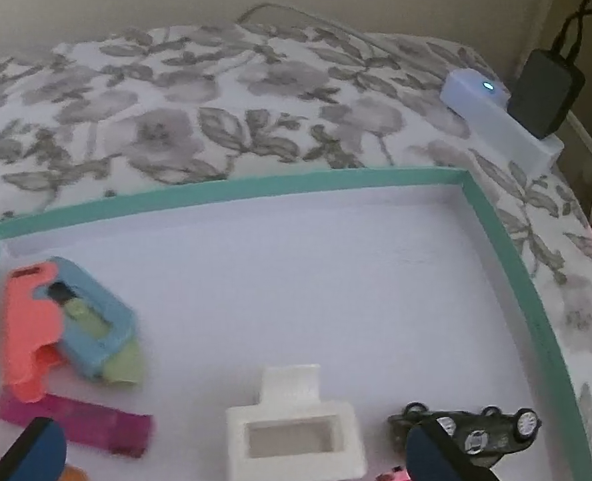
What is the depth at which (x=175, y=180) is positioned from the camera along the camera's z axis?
254mm

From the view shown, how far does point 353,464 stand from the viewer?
0.135m

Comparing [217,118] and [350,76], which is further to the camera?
[350,76]

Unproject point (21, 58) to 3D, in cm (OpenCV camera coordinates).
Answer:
(-31.0, -23.2, 37.4)

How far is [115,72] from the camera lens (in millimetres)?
341

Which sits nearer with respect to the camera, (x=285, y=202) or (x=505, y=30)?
(x=285, y=202)

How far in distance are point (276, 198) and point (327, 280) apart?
0.178 feet

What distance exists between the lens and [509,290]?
21.7cm

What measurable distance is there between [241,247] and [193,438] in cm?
10.5

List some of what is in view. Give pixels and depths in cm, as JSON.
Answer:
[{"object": "white plastic rectangular holder", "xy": [295, 448], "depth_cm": 14.0}, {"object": "shallow teal-rimmed white tray", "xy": [519, 258], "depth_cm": 20.9}, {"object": "black toy car", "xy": [469, 428], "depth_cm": 14.6}, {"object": "coral-and-blue plastic case", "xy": [65, 338], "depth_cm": 16.1}]

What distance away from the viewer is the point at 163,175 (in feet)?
0.840

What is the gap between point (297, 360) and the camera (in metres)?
0.189

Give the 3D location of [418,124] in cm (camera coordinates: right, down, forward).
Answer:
(10.3, -9.7, 32.2)

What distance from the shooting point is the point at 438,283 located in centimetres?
22.5

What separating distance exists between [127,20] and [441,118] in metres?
0.364

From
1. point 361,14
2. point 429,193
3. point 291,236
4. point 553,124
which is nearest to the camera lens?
point 291,236

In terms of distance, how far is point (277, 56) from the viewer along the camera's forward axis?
36.8cm

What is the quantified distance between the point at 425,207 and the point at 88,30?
434mm
